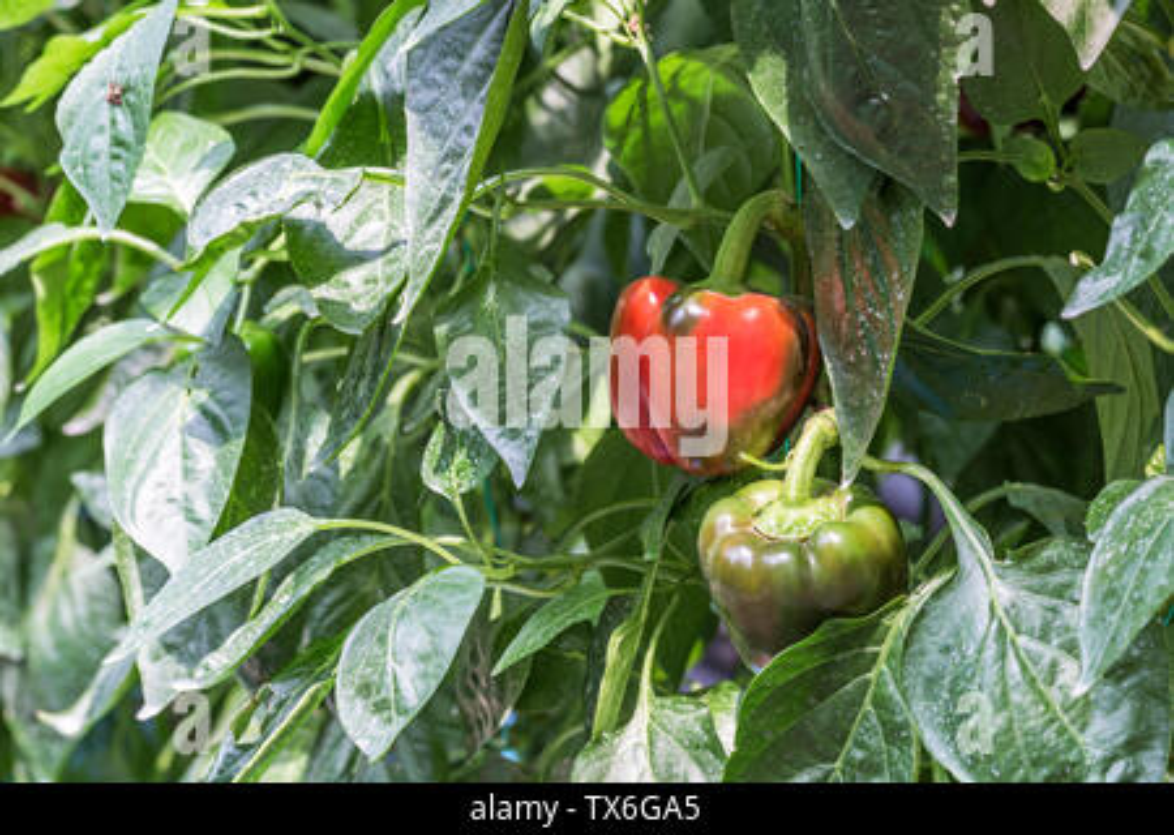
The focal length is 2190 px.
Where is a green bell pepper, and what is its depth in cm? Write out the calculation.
Position in the image: (799, 551)
Endpoints: (726, 619), (870, 491)
Span in the image = sqrt((870 - 726)^2 + (619 - 491)^2) = 193 px
Real span ≈ 7.1 cm
Depth = focal length * real span / span in the image = 2190 * 7.1 / 193 = 80.6 cm
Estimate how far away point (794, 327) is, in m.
0.841
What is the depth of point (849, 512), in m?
0.812
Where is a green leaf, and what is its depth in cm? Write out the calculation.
Position in the image: (1026, 671)
Endpoints: (914, 473), (1128, 778)
Span in the image = sqrt((1128 - 914)^2 + (778 - 473)^2) = 373 px
Real span ≈ 12.7 cm
Depth = focal length * real span / span in the image = 2190 * 12.7 / 373 = 74.6 cm
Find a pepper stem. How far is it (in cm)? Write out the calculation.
Position in the image: (744, 241)
Endpoints: (716, 288), (773, 191)
Span in the image = sqrt((773 - 716)^2 + (288 - 191)^2) = 113 px
Real span ≈ 4.4 cm
Depth = focal length * real span / span in the image = 2190 * 4.4 / 113 = 85.3 cm
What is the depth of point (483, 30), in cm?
81.5
